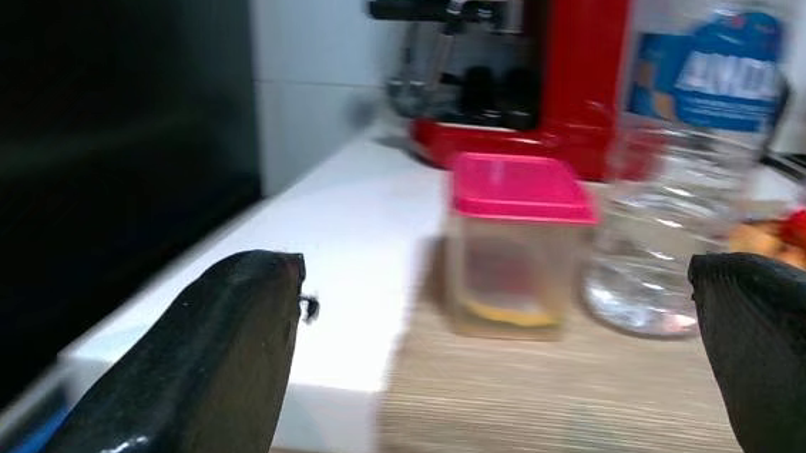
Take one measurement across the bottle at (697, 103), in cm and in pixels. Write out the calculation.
Actual size ≈ 5.7 cm
Edges: (630, 90), (774, 119)
Size in pixels = √((774 - 630)² + (119 - 90)²) = 147 px
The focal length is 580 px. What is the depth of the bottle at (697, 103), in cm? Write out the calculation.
Depth = focal length × actual size / size in pixels = 580 × 5.7 / 147 = 22.5 cm
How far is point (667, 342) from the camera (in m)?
0.259
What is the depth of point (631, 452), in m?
0.207
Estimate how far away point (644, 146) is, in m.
0.249
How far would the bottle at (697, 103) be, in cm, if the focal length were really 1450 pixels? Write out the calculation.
Depth = focal length × actual size / size in pixels = 1450 × 5.7 / 147 = 56.2 cm
